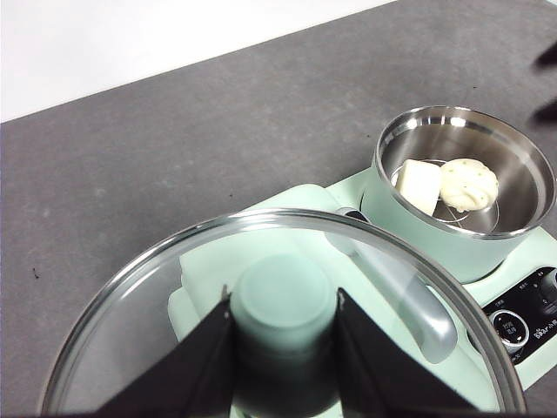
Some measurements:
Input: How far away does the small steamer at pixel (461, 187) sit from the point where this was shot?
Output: 376 millimeters
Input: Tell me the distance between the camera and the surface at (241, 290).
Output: 109 millimeters
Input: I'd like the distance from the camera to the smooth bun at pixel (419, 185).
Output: 361 millimeters
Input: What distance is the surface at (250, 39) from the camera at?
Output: 701 millimeters
